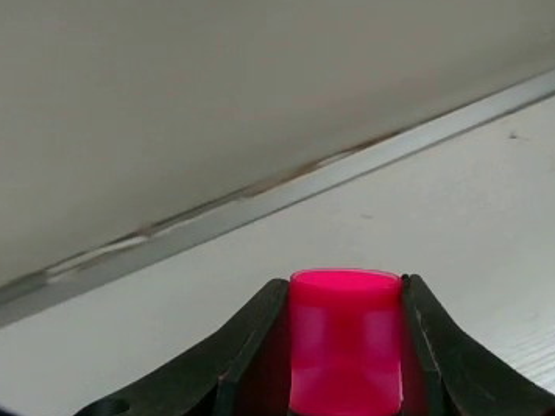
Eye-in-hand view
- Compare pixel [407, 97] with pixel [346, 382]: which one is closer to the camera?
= pixel [346, 382]
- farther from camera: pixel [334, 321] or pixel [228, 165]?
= pixel [228, 165]
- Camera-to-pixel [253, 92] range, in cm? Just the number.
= 44.7
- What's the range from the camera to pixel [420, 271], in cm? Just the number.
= 41.9
